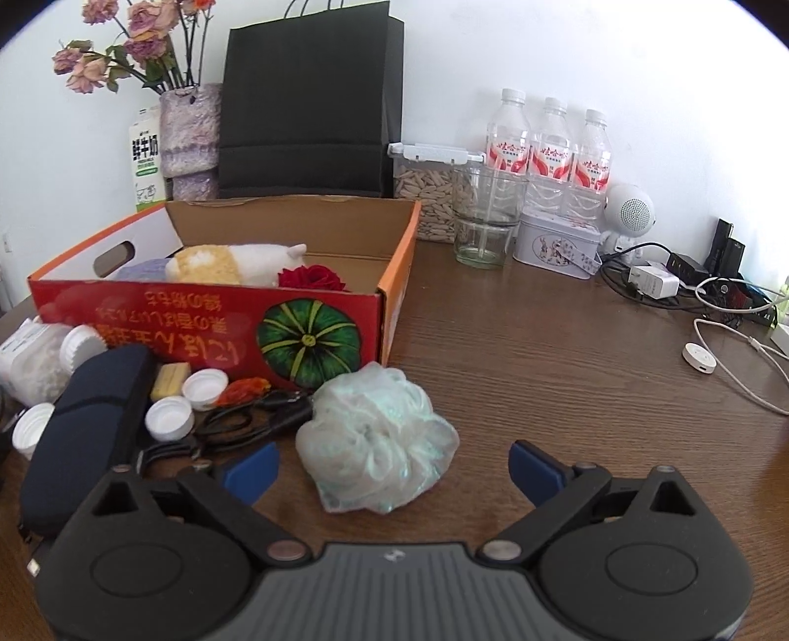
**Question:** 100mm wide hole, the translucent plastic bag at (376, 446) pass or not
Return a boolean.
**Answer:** true

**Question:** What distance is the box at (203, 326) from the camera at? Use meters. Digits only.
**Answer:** 0.195

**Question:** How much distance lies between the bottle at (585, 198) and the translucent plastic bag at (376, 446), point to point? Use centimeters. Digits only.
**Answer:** 48.6

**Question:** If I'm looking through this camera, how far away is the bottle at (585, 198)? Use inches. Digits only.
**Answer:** 17.3

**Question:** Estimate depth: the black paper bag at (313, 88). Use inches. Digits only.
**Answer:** 14.7

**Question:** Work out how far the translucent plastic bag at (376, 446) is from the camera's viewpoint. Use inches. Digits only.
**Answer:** 5.3

